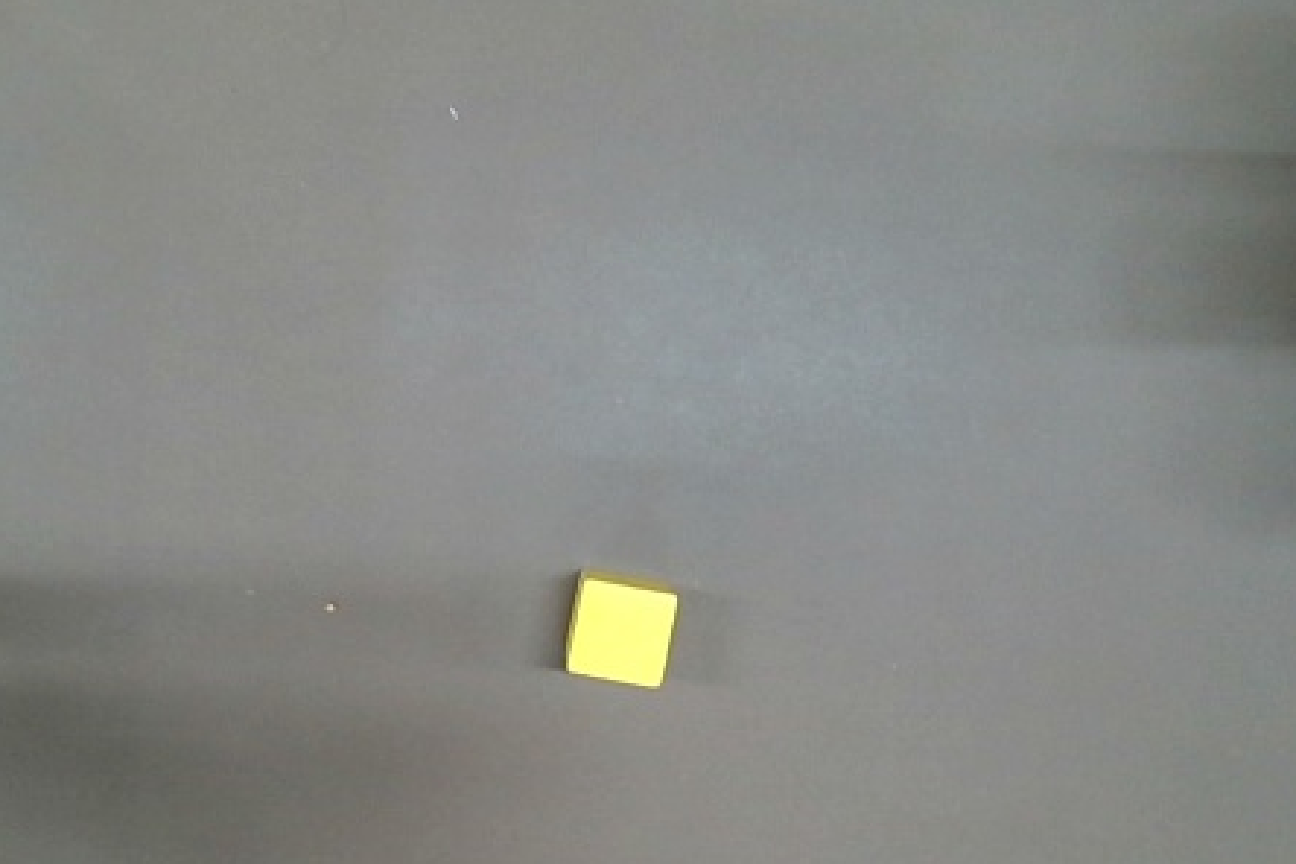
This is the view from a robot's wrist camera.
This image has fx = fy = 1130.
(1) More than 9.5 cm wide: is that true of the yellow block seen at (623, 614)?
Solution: No.
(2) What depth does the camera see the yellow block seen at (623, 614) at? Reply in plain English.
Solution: The camera is separated from the yellow block seen at (623, 614) by 57.5 cm.
